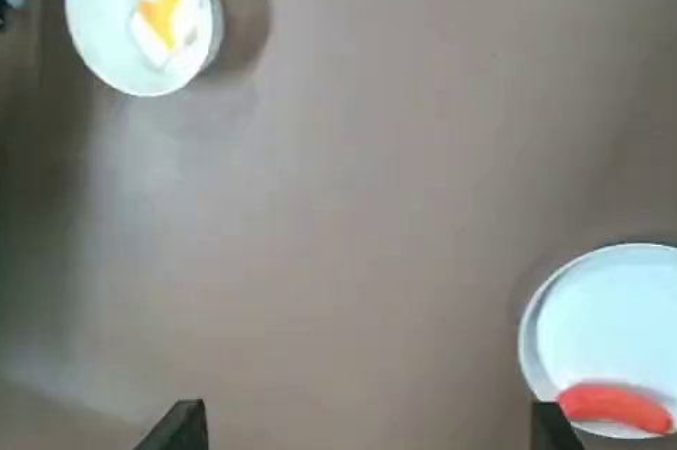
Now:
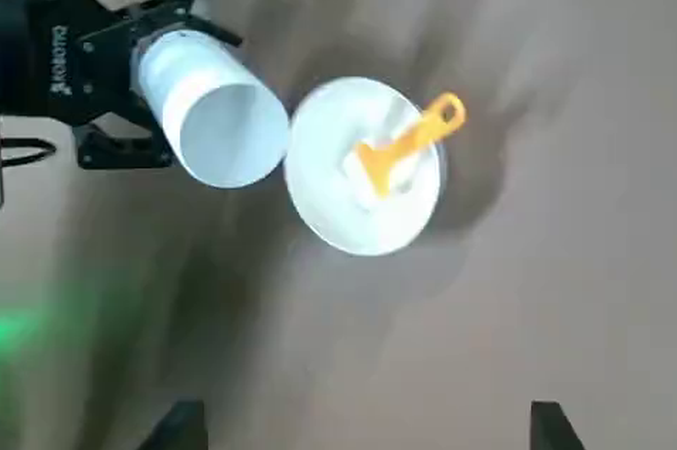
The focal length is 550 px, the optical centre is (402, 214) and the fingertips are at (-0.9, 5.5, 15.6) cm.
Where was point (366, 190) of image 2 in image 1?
[156, 48]
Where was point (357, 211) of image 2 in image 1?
[152, 71]
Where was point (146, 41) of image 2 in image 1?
out of view
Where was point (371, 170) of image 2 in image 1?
[156, 24]
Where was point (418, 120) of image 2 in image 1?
out of view
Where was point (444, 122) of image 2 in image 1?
out of view
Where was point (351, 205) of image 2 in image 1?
[146, 67]
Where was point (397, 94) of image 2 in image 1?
out of view
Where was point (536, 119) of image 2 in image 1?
out of view
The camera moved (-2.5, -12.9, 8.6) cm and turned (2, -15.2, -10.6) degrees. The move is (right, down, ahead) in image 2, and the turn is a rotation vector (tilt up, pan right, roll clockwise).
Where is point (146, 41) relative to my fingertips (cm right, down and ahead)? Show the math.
Same point in image 1: out of view, so can't triangulate
Depth by eye ≈ 31.0 cm
Right of the camera ≈ -14.6 cm
Down from the camera ≈ -9.9 cm
From the fingertips = (right, down, depth) - fingertips = (-14.6, -9.9, 31.0) - (-0.9, 5.5, 15.6) = (-13.7, -15.4, 15.4) cm
Is that point where the fingertips would close? no
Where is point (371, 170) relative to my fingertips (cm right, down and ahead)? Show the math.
Same point in image 1: (156, 24)
Lens distortion: small
With the camera's turn undone = (156, 24) rotated by (-2, 15.2, 10.6) degrees = (350, 32)
Disparity in y = 32 - 170 = -138 px
Pixels from centre = 32 - 214 = -182 px
Depth = (focal length × move down - pixels from centre × move ahead) / disparity = (550 × (-12.9) - (-182) × 8.6) / (-138) = (-7095 - (-1565.2)) / (-138) = -5529.8 / (-138) = 40.1 cm
Right of the camera = (x - centre x) × depth / focal length = (371 - 402) × 40.1 / 550 = -2.3 cm
Down from the camera = (y - centre y) × depth / focal length = (170 - 214) × 40.1 / 550 = -3.2 cm
From the fingertips = (right, down, depth) - fingertips = (-2.3, -3.2, 40.1) - (-0.9, 5.5, 15.6) = (-1.4, -8.7, 24.5) cm
Is that point where the fingertips would close? no
